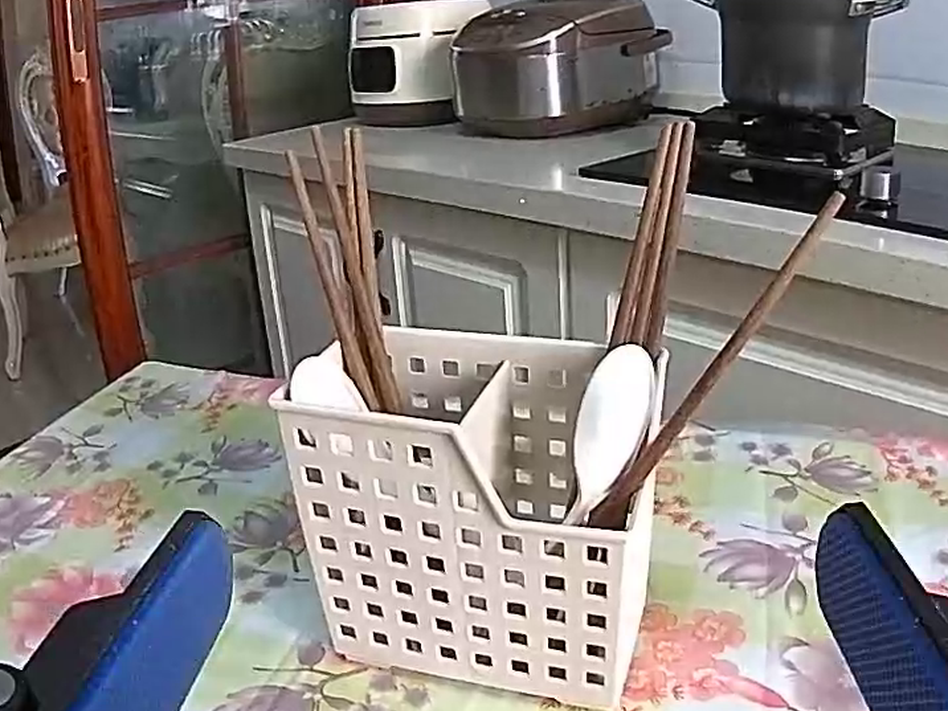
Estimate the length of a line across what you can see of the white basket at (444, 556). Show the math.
True span: about 15.9 cm
Edge pixels: (443, 675), (471, 333)
Span in the image = sqrt((471 - 443)^2 + (675 - 333)^2) = 343 px
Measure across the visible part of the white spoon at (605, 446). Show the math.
True span: about 6.6 cm
Edge pixels: (593, 504), (629, 344)
Span in the image = sqrt((629 - 593)^2 + (504 - 344)^2) = 164 px
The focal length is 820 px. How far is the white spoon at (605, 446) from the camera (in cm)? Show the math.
Distance from the camera = focal length * true span / span in the image = 820 * 6.6 / 164 = 33.0 cm
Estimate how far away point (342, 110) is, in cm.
179.4
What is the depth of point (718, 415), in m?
0.851
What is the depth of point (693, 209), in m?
0.795
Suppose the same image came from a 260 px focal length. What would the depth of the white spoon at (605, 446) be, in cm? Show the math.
Distance from the camera = focal length * true span / span in the image = 260 * 6.6 / 164 = 10.5 cm
